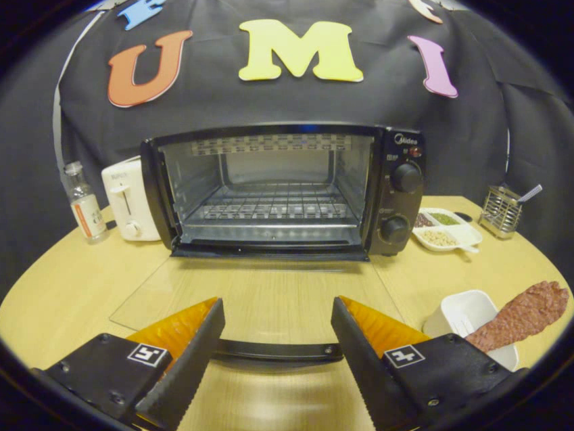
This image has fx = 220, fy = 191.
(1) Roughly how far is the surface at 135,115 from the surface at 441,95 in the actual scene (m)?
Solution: 0.99 m
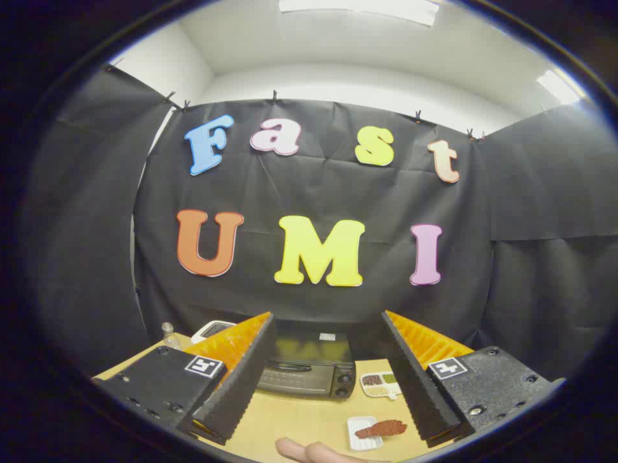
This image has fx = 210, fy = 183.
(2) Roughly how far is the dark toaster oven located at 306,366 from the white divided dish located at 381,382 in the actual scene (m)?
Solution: 0.32 m
